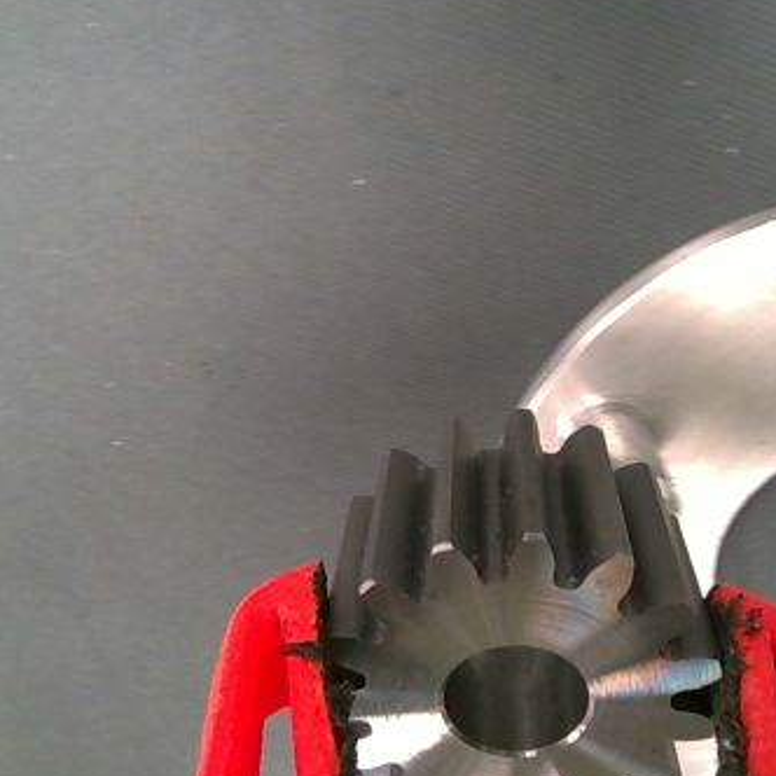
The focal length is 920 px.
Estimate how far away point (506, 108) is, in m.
0.15
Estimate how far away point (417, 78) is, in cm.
14.9
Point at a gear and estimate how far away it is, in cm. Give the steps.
Position in the image: (520, 622)
Edges: (345, 666), (695, 582)
Size in pixels = sqrt((695 - 345)**2 + (666 - 582)**2) = 360 px
Actual size ~ 3.5 cm
Depth = focal length * actual size / size in pixels = 920 * 3.5 / 360 = 8.9 cm
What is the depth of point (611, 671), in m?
0.09
